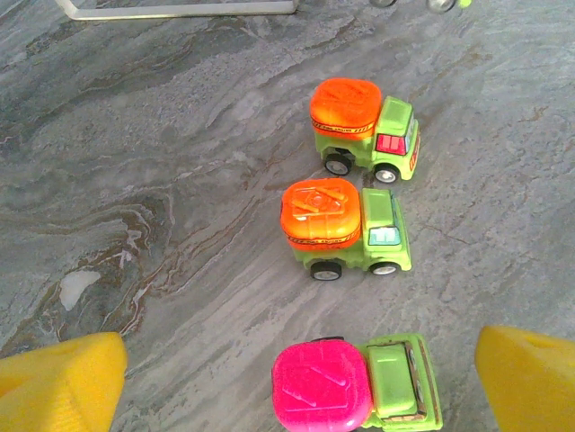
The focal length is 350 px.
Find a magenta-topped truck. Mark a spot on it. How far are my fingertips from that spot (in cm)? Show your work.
Where the fingertips would meet: pixel (296, 349), depth ≈ 9.3 cm
Magenta-topped truck: pixel (355, 385), depth ≈ 9.9 cm
Forward = object depth - fingertip depth = 9.9 - 9.3 = 0.6 cm
Right of the fingertips ≈ 1.7 cm
Down from the fingertips ≈ 1.3 cm
Straight-line distance = sqrt(forward^2 + right^2 + down^2) = sqrt(0.6^2 + 1.7^2 + 1.3^2) = 2.2 cm
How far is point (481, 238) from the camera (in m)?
0.145
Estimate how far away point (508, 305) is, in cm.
13.1
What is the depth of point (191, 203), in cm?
18.3
